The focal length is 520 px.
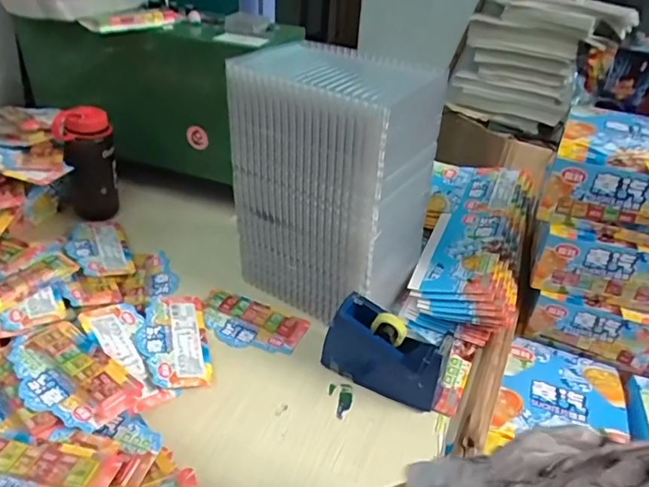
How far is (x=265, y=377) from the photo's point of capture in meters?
0.597

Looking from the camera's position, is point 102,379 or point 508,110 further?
point 508,110

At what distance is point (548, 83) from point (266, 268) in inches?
63.24

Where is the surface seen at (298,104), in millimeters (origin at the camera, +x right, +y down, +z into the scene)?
(-27, -139, 519)

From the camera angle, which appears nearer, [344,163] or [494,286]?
[344,163]

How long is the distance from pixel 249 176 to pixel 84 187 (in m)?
0.325

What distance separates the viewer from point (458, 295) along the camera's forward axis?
0.641 meters

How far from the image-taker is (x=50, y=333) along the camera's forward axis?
55.1cm

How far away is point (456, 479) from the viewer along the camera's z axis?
0.315 meters

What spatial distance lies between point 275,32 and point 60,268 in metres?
0.468

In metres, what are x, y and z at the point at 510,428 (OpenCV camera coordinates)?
(0.209, 0.208, 0.582)

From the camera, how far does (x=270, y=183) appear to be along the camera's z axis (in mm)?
594

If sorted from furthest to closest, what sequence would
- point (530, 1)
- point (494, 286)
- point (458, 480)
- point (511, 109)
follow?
point (511, 109) > point (530, 1) > point (494, 286) > point (458, 480)

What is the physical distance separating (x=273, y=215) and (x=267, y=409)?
22.1 cm

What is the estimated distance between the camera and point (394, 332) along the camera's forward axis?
559 mm

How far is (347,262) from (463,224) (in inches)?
10.78

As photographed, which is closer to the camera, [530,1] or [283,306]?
[283,306]

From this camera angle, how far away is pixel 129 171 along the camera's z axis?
0.859 meters

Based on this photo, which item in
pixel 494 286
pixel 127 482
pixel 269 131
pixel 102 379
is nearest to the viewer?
pixel 127 482

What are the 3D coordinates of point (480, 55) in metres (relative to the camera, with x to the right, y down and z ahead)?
(0.604, -0.728, 2.006)

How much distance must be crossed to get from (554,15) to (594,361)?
1.432m

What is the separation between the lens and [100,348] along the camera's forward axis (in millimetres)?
569

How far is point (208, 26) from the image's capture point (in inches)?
31.19
